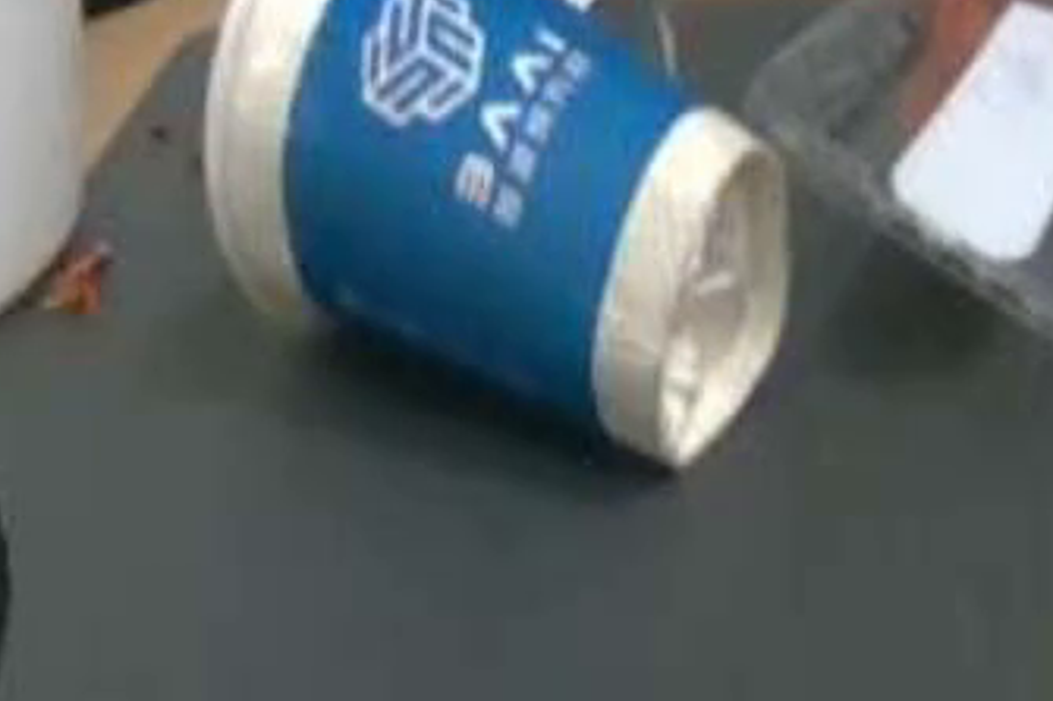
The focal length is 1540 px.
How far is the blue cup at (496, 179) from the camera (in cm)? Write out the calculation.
True span ~ 13.7 cm
Endpoints: (224, 17), (777, 347)
Span in pixels = sqrt((777 - 224)**2 + (347 - 17)**2) = 644 px
Depth = focal length * true span / span in pixels = 1540 * 13.7 / 644 = 32.8 cm
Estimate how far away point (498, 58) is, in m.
0.326
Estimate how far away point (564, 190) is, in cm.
31.3
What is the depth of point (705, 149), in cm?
31.0
